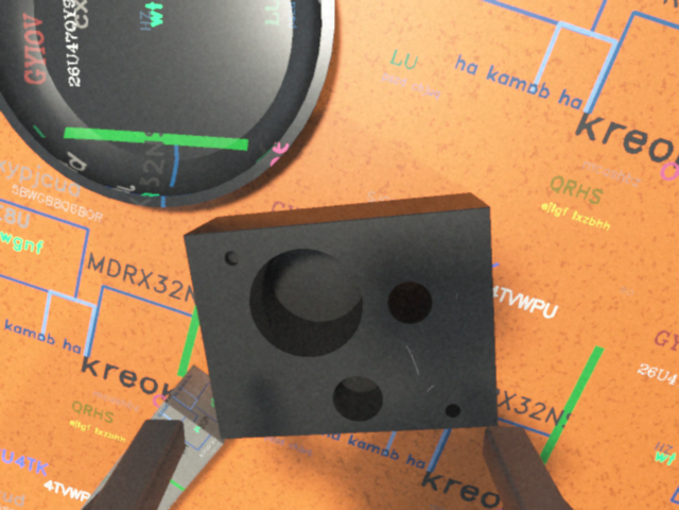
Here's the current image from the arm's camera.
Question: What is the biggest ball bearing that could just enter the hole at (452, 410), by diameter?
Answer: about 0.7 cm

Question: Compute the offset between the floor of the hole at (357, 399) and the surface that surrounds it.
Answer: about 2.6 cm

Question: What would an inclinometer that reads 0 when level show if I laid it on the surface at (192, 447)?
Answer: about 0°

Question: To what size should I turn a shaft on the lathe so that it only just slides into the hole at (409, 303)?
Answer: about 1.9 cm

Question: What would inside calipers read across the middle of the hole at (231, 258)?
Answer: about 0.6 cm

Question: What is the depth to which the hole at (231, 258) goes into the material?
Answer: about 0.5 cm

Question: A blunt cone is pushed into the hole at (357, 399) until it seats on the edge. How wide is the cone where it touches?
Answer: about 2.3 cm

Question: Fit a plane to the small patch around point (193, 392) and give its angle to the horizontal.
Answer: about 90°

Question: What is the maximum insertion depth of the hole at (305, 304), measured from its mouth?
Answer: about 4.2 cm

